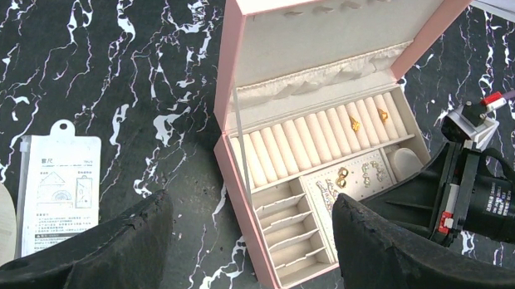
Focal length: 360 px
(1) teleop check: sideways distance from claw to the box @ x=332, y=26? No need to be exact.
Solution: 7 centimetres to the right.
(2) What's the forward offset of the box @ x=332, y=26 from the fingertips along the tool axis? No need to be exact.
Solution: 20 centimetres.
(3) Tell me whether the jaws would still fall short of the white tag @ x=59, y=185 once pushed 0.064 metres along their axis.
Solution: yes
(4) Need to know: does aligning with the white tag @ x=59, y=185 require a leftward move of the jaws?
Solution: yes
